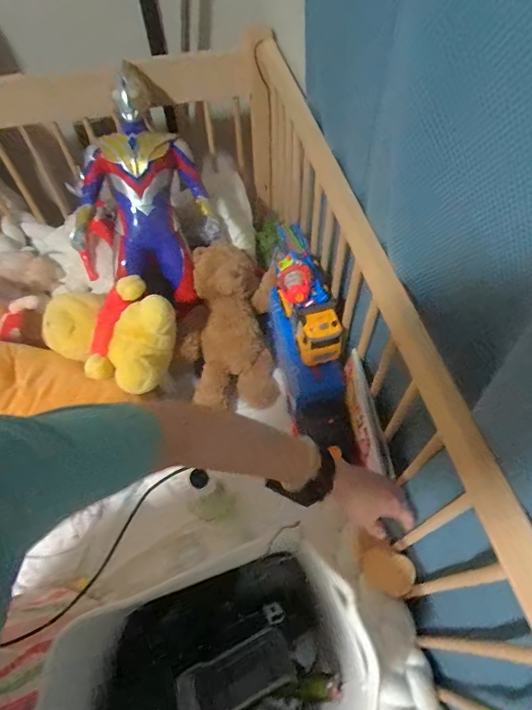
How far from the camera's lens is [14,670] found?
57.1cm

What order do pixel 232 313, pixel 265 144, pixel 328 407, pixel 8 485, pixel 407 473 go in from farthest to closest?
pixel 265 144, pixel 232 313, pixel 328 407, pixel 407 473, pixel 8 485

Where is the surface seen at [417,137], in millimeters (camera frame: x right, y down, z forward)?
(175, -251, 493)

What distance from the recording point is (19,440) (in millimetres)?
285

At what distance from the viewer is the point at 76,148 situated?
41.47 inches

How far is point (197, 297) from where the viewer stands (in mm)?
933

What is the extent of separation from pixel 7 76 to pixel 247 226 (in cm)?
55.6

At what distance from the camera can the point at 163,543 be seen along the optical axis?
0.82 meters

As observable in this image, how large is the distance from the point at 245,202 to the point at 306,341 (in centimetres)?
51.1

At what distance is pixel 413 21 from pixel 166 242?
58.8 centimetres

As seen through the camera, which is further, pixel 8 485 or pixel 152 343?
pixel 152 343

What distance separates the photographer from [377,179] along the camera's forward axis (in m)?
0.57

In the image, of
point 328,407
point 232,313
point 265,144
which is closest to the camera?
point 328,407

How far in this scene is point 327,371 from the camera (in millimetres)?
776

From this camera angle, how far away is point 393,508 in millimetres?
543

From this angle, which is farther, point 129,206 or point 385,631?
point 129,206

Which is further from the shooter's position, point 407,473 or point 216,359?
point 216,359

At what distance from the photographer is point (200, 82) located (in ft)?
3.01

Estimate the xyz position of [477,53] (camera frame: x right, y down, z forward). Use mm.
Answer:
(207, -295, 418)

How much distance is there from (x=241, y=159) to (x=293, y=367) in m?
0.64

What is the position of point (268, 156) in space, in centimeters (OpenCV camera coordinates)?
(0.7, -51.4, 110.8)

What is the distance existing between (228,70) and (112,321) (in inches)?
23.48

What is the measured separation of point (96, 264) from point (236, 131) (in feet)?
1.61
